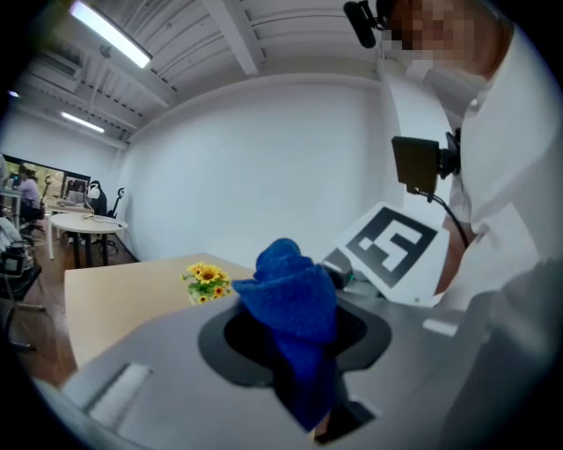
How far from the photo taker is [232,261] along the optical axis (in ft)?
3.270

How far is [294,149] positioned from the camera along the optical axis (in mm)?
895

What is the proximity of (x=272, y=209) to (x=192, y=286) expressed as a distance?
26.43 inches

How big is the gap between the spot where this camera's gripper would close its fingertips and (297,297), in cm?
4.1

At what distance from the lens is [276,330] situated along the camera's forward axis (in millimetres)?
71

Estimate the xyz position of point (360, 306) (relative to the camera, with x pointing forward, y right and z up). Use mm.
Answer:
(74, 51, -56)

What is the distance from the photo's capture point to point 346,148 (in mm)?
811

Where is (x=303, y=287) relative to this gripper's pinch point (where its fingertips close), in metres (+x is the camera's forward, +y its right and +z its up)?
(-0.039, 0.003, 0.017)

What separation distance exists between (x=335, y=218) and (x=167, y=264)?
108.9 cm

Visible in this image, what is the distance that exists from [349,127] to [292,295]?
3.804 ft

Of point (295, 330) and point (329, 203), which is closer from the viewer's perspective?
point (295, 330)

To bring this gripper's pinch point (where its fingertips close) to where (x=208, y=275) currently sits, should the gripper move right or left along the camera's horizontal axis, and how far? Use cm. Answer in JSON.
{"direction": "left", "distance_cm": 28.0}

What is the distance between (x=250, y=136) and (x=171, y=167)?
107.2 cm

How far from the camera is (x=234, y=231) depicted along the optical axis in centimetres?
99.5

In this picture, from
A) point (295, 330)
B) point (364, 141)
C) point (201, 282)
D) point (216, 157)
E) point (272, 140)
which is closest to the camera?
point (295, 330)

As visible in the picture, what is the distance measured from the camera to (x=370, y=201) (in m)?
0.775

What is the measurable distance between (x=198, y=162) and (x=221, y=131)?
377 millimetres

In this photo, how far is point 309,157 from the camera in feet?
2.854

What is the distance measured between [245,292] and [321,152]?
98.9cm

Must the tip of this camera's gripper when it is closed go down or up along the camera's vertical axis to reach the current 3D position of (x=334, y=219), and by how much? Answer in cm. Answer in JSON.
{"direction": "up", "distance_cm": 8.2}

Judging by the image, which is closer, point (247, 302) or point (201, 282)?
point (247, 302)

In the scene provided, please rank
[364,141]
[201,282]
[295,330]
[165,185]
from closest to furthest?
[295,330]
[201,282]
[364,141]
[165,185]

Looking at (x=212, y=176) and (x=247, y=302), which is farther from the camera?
(x=212, y=176)

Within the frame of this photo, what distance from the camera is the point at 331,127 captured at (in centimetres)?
83.2

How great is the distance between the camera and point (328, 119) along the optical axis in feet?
2.737

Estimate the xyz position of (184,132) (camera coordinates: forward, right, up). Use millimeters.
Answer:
(1205, -1233, 1127)

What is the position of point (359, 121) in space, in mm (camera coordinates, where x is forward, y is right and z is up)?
(780, 566, 776)
